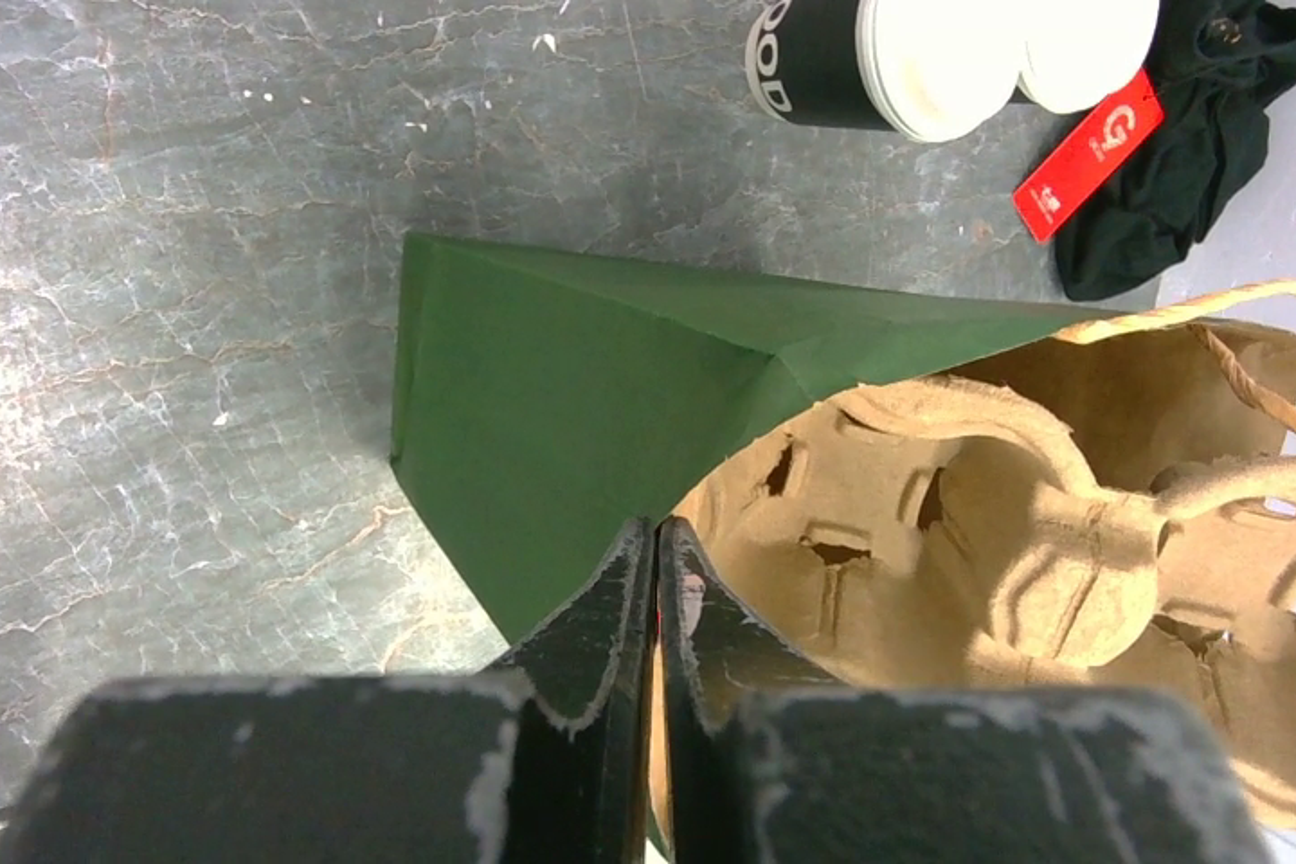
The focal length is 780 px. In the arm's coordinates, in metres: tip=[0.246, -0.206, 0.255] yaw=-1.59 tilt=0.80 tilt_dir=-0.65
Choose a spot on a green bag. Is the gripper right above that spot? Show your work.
Green bag: at (598, 373)
Spot straight below the gripper: (375, 356)
Offset right in the image ≈ 0.011 m
Offset up in the image ≈ 0.022 m, after correcting for the viewing angle (in raw pixels, the point is below the landing spot)
Image right, in the arm's axes = (cos(yaw), sin(yaw)) = (cos(-1.59), sin(-1.59)) = (-0.019, -1.000)
Image up, in the arm's axes = (-sin(yaw), cos(yaw)) = (1.000, -0.019)
Move = offset right * image right + offset up * image up = 0.011 * (-0.019, -1.000) + 0.022 * (1.000, -0.019) = (0.022, -0.011) m
Goal = tip + move = (0.246, -0.206) + (0.022, -0.011) = (0.268, -0.217) m
Distance to move = sqrt(0.022^2 + (-0.011)^2) = 0.025 m
Lined up (within 0.02 m)? 0.025 >= 0.02, so no
